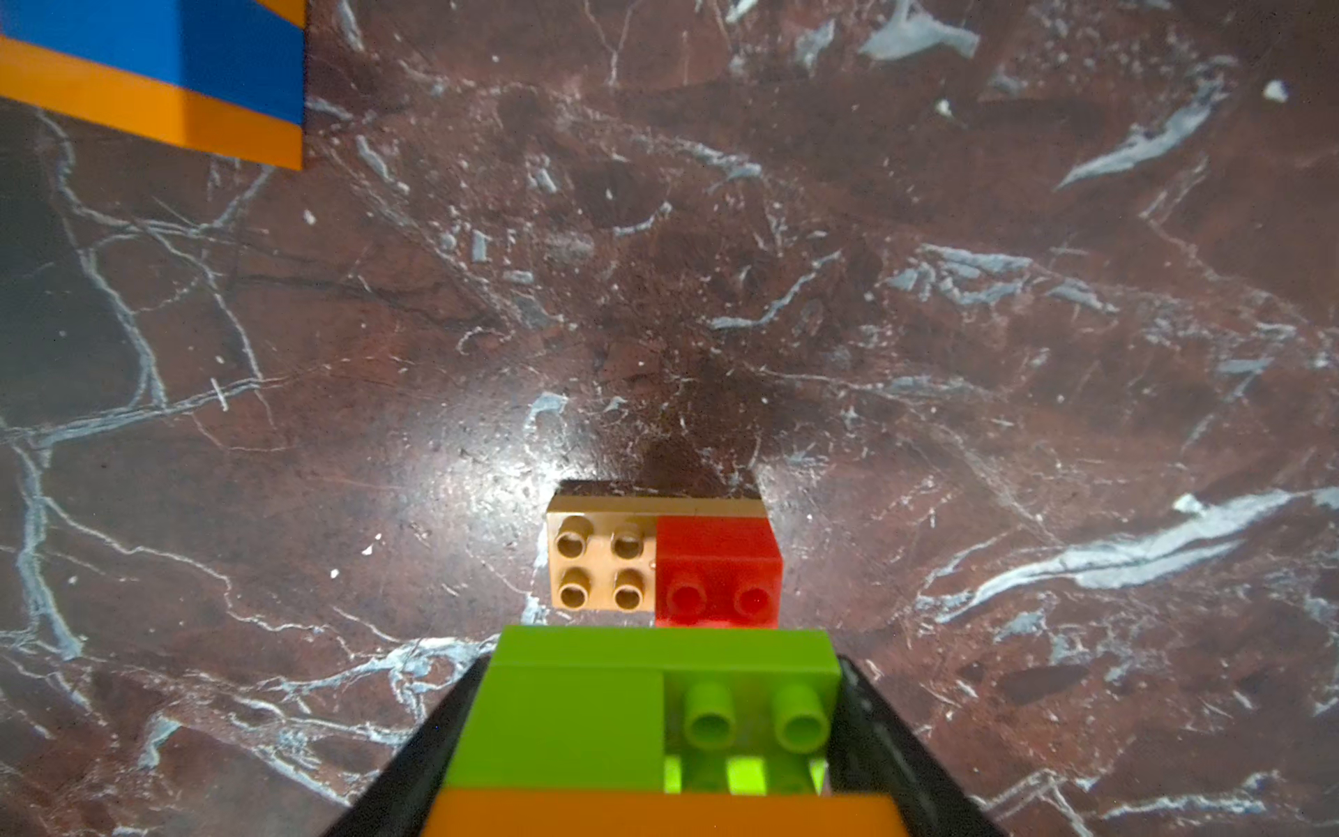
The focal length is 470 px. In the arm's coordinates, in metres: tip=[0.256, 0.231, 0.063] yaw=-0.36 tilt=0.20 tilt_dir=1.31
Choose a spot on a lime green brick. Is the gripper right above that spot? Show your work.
Lime green brick: pixel (653, 710)
Spot straight below the gripper: (661, 679)
Error right in the picture ≈ -0.001 m
Error up in the picture ≈ 0.009 m (measured in the arm's xy plane; from this camera angle, the point appears below the landing spot)
Picture right, in the arm's axes = (cos(yaw), sin(yaw)) = (cos(-0.36), sin(-0.36)) = (0.936, -0.352)
Picture up, in the arm's axes = (-sin(yaw), cos(yaw)) = (0.352, 0.936)
Move = error right × picture right + error up × picture up = -0.001 × (0.936, -0.352) + 0.009 × (0.352, 0.936) = (0.002, 0.009) m
New position = tip + move = (0.256, 0.231) + (0.002, 0.009) = (0.258, 0.240) m
Length of the move = √(0.002² + 0.009²) = 0.009 m
Lined up (within 0.02 m)? 0.009 < 0.02, so yes
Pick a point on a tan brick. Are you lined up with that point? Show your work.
Tan brick: pixel (598, 566)
Spot straight below the gripper: (661, 679)
Error right in the picture ≈ -0.019 m
Error up in the picture ≈ -0.004 m
Picture right, in the arm's axes = (cos(yaw), sin(yaw)) = (cos(-0.36), sin(-0.36)) = (0.936, -0.352)
Picture up, in the arm's axes = (-sin(yaw), cos(yaw)) = (0.352, 0.936)
Move = error right × picture right + error up × picture up = -0.019 × (0.936, -0.352) + (-0.004) × (0.352, 0.936) = (-0.019, 0.003) m
New position = tip + move = (0.256, 0.231) + (-0.019, 0.003) = (0.237, 0.234) m
Length of the move = √((-0.019)² + 0.003²) = 0.019 m
Lined up (within 0.02 m)? 0.019 < 0.02, so yes
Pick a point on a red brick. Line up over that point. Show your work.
Red brick: pixel (717, 572)
Spot straight below the gripper: (661, 679)
Error right in the picture ≈ 0.013 m
Error up in the picture ≈ 0.007 m
Picture right, in the arm's axes = (cos(yaw), sin(yaw)) = (cos(-0.36), sin(-0.36)) = (0.936, -0.352)
Picture up, in the arm's axes = (-sin(yaw), cos(yaw)) = (0.352, 0.936)
Move = error right × picture right + error up × picture up = 0.013 × (0.936, -0.352) + 0.007 × (0.352, 0.936) = (0.015, 0.002) m
New position = tip + move = (0.256, 0.231) + (0.015, 0.002) = (0.271, 0.233) m
Length of the move = √(0.015² + 0.002²) = 0.015 m
Lined up before the move (within 0.02 m)? 0.015 < 0.02, so yes
